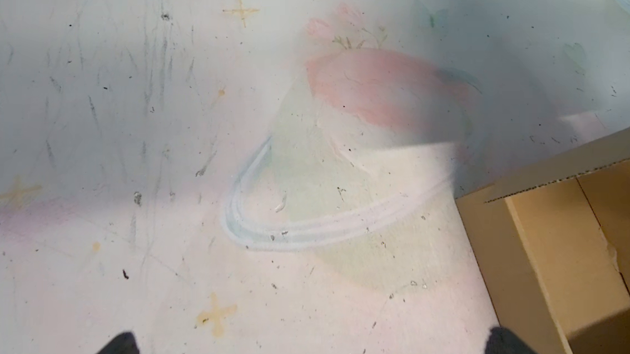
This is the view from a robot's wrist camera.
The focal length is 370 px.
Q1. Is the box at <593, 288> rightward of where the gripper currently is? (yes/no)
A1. yes

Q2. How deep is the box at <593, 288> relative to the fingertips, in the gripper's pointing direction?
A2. Close to 172 mm.

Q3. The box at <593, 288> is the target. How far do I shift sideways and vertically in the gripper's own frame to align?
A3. It's 254 mm right and 176 mm down.

